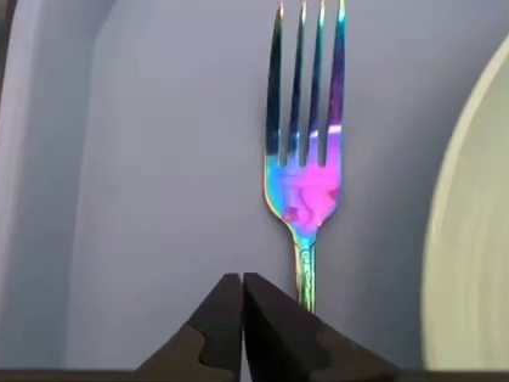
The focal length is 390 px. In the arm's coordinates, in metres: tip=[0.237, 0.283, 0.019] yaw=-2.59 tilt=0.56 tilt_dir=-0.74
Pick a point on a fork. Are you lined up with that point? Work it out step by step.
Fork: at (303, 183)
Going straight down, the gripper lands at: (244, 287)
Gap right in the image ~ 0.020 m
Gap up in the image ~ 0.033 m
Image right, in the arm's axes = (cos(yaw), sin(yaw)) = (cos(-2.59), sin(-2.59)) = (-0.852, -0.524)
Image up, in the arm's axes = (-sin(yaw), cos(yaw)) = (0.524, -0.852)
Move = gap right * image right + gap up * image up = 0.020 * (-0.852, -0.524) + 0.033 * (0.524, -0.852) = (0.000, -0.039) m
Goal = tip + move = (0.237, 0.283) + (0.000, -0.039) = (0.237, 0.244) m
Length of the move = sqrt(0.000**2 + (-0.039)**2) = 0.039 m
Lined up (within 0.02 m)? 0.039 >= 0.02, so no
